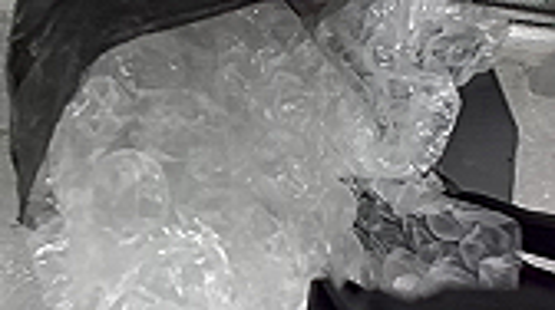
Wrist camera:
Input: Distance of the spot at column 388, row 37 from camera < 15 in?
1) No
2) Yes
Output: 2)
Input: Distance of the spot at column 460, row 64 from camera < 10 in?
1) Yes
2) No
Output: 1)
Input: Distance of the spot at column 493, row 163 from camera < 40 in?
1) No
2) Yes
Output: 2)
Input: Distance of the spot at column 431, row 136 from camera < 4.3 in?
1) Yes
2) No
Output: 2)
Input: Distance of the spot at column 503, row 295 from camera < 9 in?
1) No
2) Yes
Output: 2)
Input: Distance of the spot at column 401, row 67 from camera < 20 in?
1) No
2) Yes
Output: 2)
